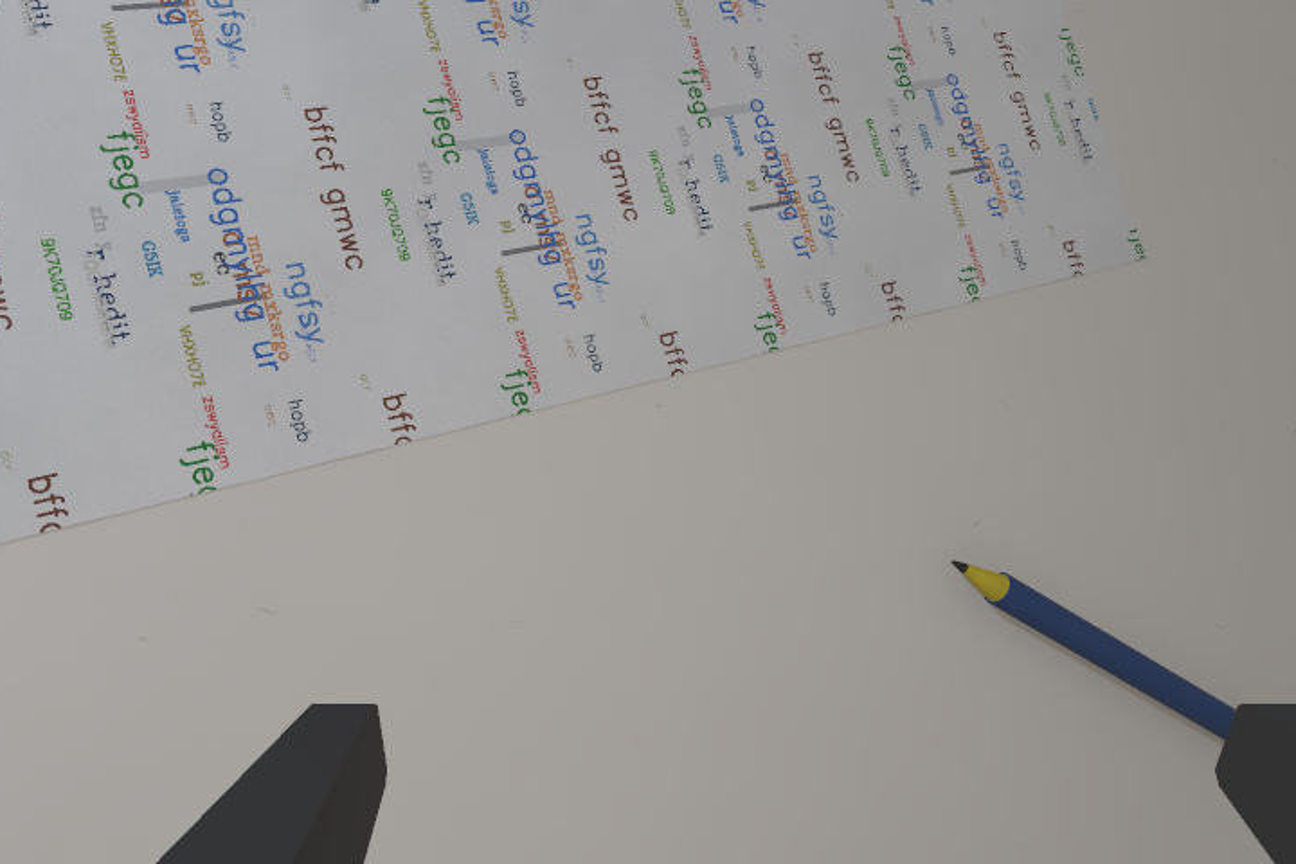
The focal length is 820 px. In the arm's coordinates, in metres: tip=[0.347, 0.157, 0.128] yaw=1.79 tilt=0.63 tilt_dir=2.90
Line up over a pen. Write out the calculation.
Pen: at (1100, 648)
Spot straight below the gripper: (580, 650)
Gap right in the picture ≈ 0.128 m
Gap up in the picture ≈ -0.003 m
Picture right, in the arm's axes = (cos(yaw), sin(yaw)) = (cos(1.79), sin(1.79)) = (-0.217, 0.976)
Picture up, in the arm's axes = (-sin(yaw), cos(yaw)) = (-0.976, -0.217)
Move = gap right × picture right + gap up × picture up = 0.128 × (-0.217, 0.976) + (-0.003) × (-0.976, -0.217) = (-0.025, 0.126) m
Goal = tip + move = (0.347, 0.157) + (-0.025, 0.126) = (0.322, 0.283) m
Distance to move = √((-0.025)² + 0.126²) = 0.128 m
Already lined up (within 0.02 m)? 0.128 ≥ 0.02, so no
